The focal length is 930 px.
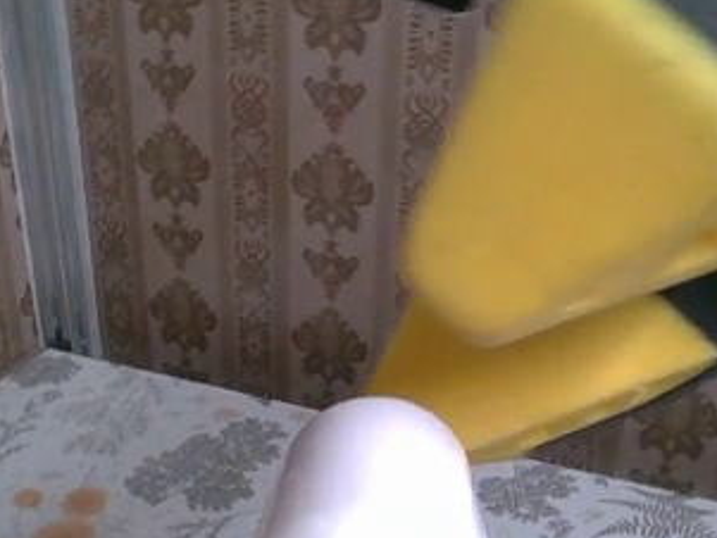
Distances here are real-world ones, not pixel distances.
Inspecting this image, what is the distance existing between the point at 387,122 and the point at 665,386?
21.50 inches

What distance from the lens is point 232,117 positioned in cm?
74.0

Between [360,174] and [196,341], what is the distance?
23.2cm

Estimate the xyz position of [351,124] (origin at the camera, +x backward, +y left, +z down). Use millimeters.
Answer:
(-704, 6, -105)

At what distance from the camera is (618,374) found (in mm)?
157

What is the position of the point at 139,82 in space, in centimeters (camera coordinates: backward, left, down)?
(-75.9, 17.5, -14.8)

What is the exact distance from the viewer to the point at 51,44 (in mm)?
760

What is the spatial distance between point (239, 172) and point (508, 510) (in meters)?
0.340

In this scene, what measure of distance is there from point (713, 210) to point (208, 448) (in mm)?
612

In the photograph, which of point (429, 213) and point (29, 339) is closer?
point (429, 213)

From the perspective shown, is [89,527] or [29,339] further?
[29,339]

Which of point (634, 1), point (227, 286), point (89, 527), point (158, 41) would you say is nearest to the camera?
point (634, 1)

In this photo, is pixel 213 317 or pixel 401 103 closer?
pixel 401 103

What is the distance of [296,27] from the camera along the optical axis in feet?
2.278

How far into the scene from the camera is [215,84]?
73.5 centimetres

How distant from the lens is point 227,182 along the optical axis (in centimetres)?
76.1

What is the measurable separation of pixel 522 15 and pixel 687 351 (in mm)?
87

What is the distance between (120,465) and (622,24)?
609 mm

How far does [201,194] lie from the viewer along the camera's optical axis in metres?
0.774

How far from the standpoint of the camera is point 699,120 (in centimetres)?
8.7

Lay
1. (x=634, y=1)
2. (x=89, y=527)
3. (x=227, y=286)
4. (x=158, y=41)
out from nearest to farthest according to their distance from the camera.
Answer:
(x=634, y=1) → (x=89, y=527) → (x=158, y=41) → (x=227, y=286)

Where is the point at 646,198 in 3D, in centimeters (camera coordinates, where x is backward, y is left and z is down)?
(-9.0, -2.7, -0.7)

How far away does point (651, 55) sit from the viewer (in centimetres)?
8.9
